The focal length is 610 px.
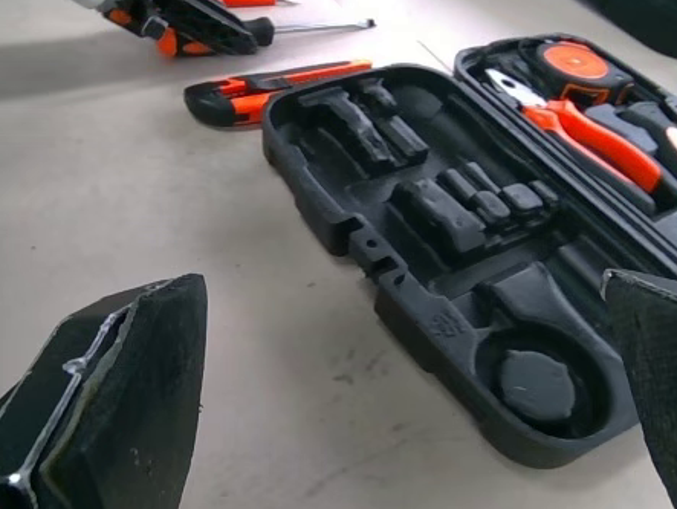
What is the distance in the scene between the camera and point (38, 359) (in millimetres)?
68

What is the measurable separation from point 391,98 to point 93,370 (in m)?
0.333

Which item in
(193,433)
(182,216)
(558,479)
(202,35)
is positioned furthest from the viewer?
(202,35)

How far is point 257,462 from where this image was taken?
0.787 ft

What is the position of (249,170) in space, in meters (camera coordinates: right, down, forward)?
(-0.052, -0.049, 0.351)

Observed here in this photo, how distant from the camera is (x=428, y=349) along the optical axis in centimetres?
26.8

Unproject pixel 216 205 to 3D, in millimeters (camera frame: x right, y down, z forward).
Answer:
(-67, -27, 328)

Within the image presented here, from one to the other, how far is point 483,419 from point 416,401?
0.030m

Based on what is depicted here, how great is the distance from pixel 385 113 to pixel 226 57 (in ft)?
0.438

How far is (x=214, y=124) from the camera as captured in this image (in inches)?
14.23

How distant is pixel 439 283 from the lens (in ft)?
0.991

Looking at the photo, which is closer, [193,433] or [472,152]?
[193,433]

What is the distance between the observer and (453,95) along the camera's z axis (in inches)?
15.46

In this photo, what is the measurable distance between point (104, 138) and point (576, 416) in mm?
291

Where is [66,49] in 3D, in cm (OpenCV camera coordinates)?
(-18.8, -14.1, 40.5)

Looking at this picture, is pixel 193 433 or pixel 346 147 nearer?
pixel 193 433

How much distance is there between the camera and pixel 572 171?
35.0 centimetres

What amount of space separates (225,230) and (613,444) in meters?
0.210

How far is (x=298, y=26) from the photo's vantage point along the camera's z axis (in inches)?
18.42

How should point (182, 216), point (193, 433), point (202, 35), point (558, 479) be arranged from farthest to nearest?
1. point (202, 35)
2. point (182, 216)
3. point (558, 479)
4. point (193, 433)

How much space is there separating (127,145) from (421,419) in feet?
0.744

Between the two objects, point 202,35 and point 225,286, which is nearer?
point 225,286

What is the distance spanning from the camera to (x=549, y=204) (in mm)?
338
